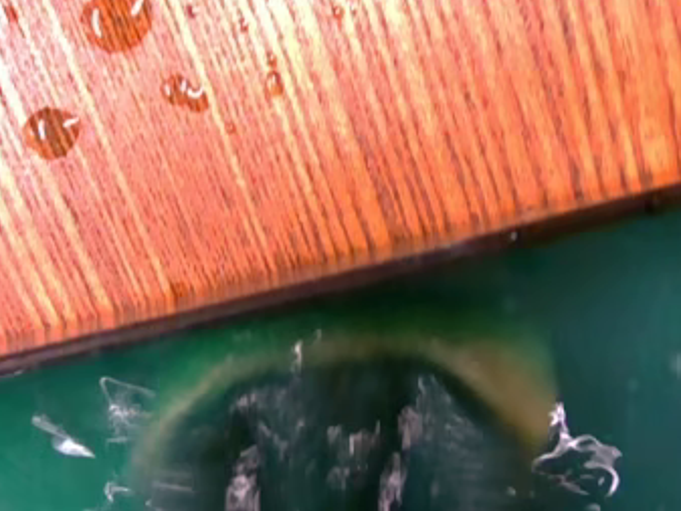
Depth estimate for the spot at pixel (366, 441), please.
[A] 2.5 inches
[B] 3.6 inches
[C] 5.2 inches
[B] 3.6 inches
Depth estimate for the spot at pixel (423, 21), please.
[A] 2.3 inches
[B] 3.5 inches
[B] 3.5 inches
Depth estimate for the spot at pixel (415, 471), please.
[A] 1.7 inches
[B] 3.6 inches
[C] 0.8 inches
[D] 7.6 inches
[B] 3.6 inches
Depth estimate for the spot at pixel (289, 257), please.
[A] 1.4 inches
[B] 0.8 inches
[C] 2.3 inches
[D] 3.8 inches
[D] 3.8 inches
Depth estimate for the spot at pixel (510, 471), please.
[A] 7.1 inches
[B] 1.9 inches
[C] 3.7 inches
[C] 3.7 inches
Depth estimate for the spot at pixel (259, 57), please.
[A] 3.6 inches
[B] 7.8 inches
[A] 3.6 inches
